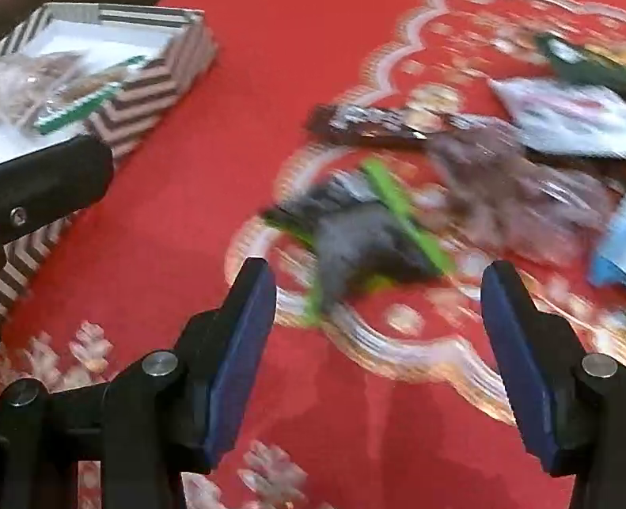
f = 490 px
lens-to-point at x=222, y=233 distance (inches) ... 9
camera range to the point at x=103, y=96 (inches) ... 10
distance from camera to the point at x=350, y=488 (inches) ... 6
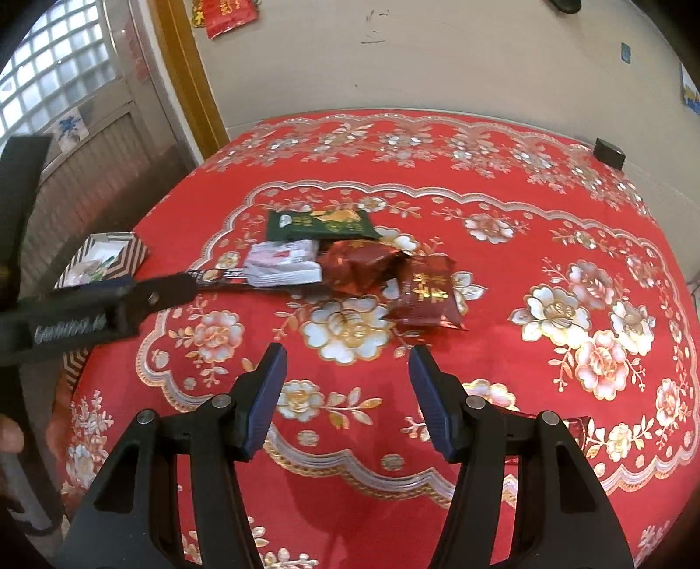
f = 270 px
lens-to-point at x=344, y=184 distance (inches) ... 12
camera range to the point at x=288, y=486 (inches) ... 5
distance from camera to the point at x=281, y=405 (inches) ... 6
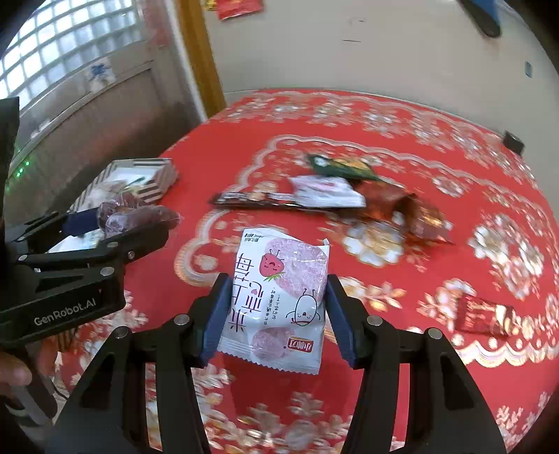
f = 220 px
lens-to-point at x=233, y=291 distance (inches) ... 4
camera range to the point at x=253, y=96 (inches) ... 21
distance from camera to the point at x=348, y=183 (inches) ... 9
